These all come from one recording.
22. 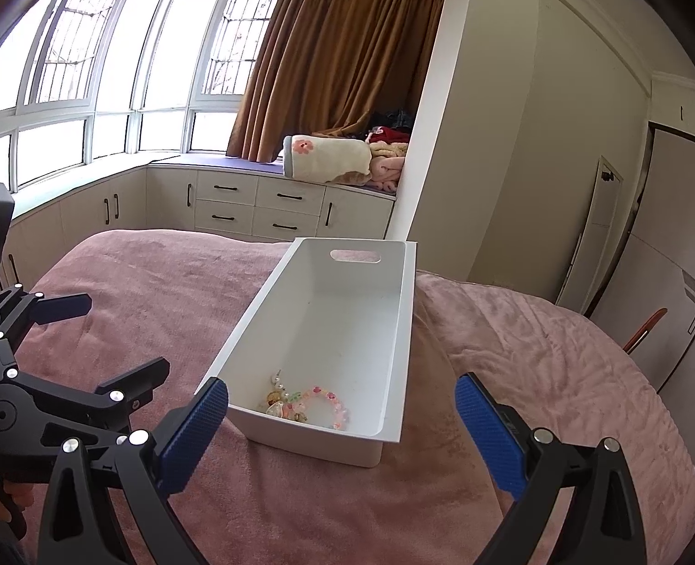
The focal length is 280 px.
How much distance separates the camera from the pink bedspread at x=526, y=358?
49.2 cm
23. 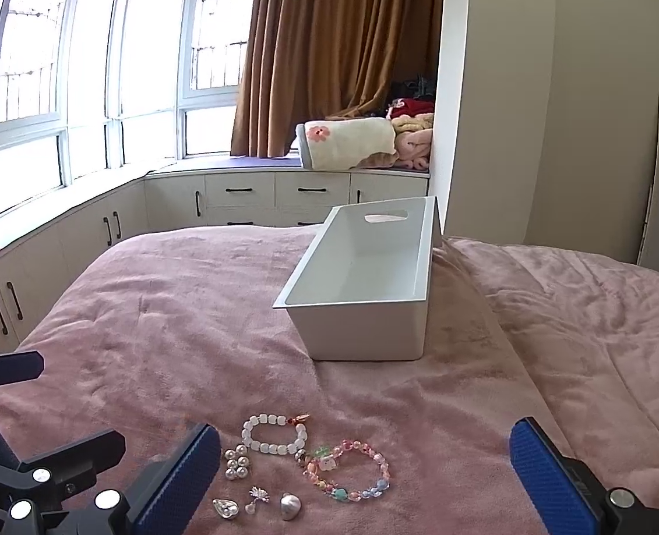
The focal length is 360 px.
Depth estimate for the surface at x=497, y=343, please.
41.8 cm
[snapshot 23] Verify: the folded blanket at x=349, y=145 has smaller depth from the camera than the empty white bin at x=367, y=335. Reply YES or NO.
NO
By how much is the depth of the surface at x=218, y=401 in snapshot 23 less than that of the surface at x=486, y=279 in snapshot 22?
108.5 cm
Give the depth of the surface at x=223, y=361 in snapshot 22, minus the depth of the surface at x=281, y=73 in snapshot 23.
-152.4 cm
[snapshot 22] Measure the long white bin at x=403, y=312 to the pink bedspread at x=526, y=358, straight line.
40.8 cm
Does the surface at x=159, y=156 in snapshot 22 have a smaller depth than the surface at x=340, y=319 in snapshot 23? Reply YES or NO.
NO
